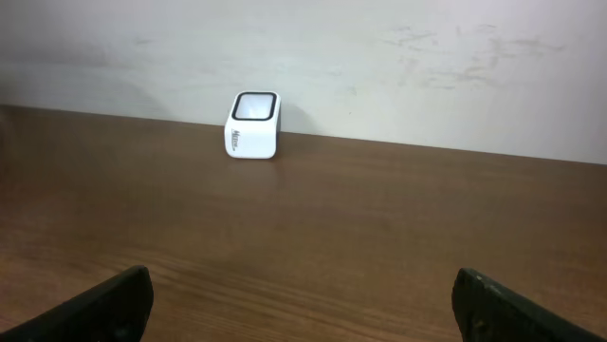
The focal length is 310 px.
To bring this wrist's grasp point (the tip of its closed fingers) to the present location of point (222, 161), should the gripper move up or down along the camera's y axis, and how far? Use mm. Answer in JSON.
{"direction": "up", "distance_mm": 51}

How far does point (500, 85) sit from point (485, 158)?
12.7 centimetres

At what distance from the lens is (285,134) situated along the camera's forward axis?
65.6 centimetres

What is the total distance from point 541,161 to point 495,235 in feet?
0.908

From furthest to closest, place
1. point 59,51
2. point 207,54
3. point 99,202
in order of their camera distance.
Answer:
1. point 59,51
2. point 207,54
3. point 99,202

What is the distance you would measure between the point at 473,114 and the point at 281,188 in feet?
1.230

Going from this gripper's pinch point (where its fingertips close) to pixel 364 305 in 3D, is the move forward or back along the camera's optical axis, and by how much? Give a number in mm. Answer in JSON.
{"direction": "forward", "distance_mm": 193}

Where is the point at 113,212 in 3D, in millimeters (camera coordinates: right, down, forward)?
(-255, 58, 416)

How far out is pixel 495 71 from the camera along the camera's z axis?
51.3 cm

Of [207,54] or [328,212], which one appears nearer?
[328,212]

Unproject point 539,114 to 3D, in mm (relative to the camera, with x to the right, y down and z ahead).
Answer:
(412, -96, 526)

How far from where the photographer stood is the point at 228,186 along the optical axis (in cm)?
47.2

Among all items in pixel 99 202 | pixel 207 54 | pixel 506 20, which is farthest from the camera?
pixel 207 54

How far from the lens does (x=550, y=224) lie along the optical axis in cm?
39.2

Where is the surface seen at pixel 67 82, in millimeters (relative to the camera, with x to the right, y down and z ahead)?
(-579, -218, 757)

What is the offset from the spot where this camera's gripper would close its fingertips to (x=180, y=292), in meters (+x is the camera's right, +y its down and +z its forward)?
(-0.118, 0.085, 0.206)

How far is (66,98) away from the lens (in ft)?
2.563

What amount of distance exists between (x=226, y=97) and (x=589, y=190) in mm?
661

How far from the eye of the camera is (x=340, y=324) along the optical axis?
271 millimetres

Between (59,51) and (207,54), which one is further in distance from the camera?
(59,51)

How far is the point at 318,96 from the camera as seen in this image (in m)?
0.612

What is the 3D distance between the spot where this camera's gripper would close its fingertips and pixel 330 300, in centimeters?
21.9

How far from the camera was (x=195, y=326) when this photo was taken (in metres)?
0.269

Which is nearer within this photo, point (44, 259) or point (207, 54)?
point (44, 259)

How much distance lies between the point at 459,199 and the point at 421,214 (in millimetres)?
77

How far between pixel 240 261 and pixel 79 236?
21.0cm

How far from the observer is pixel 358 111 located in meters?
0.606
